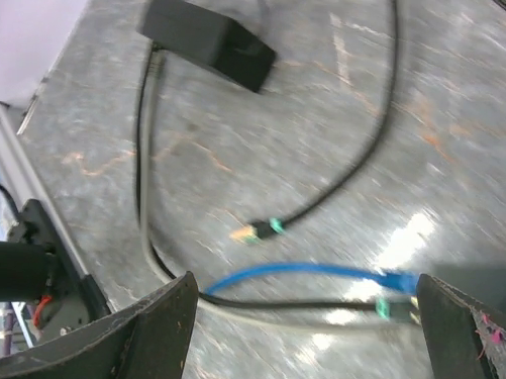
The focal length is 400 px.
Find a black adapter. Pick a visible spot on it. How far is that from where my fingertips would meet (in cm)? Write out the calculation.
Where the fingertips would meet: at (307, 286), depth ≈ 14.9 cm
Black adapter: at (205, 37), depth ≈ 28.5 cm
Forward = object depth - fingertip depth = 28.5 - 14.9 = 13.6 cm
Right of the fingertips ≈ -7.6 cm
Down from the fingertips ≈ -16.1 cm
Distance = √(forward² + right² + down²) = √(13.6² + (-7.6)² + (-16.1)²) = 22.4 cm
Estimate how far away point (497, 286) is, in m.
0.202
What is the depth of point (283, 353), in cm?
28.6
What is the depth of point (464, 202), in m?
0.240
